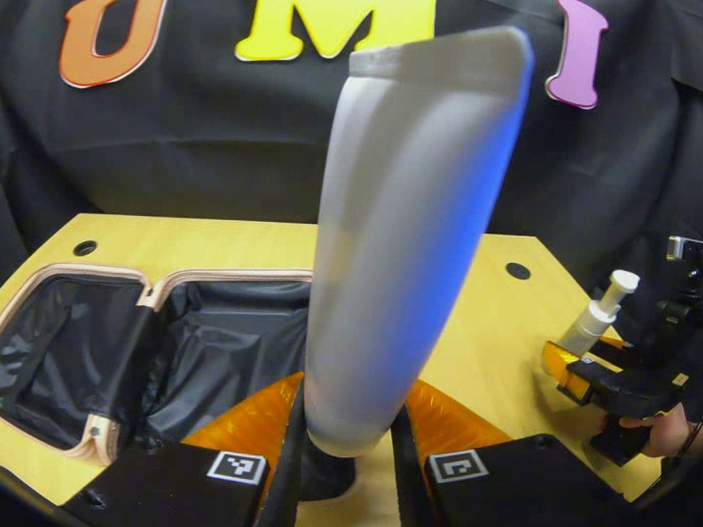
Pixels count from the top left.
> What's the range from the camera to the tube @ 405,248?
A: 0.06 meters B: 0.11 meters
A
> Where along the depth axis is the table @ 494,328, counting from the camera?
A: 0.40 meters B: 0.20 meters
A
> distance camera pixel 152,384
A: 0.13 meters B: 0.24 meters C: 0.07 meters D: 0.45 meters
B
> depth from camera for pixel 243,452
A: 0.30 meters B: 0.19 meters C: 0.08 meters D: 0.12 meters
C
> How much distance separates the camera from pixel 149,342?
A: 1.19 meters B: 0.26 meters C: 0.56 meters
B
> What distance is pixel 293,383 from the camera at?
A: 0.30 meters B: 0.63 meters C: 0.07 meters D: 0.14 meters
D
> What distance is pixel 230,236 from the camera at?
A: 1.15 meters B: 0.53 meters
B
